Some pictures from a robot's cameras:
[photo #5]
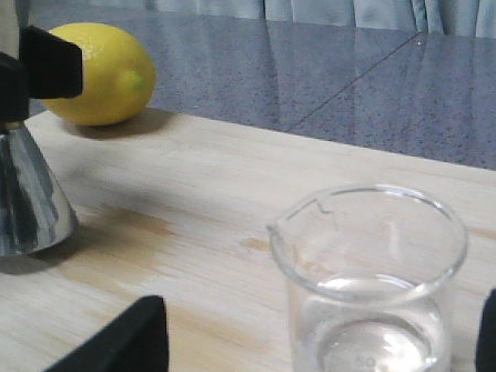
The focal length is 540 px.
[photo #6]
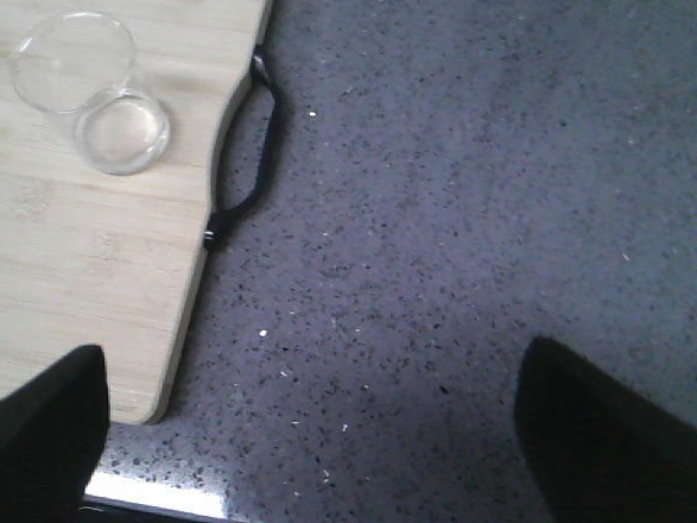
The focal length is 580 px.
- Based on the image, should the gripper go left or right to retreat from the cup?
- Right
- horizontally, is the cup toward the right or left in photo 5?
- Right
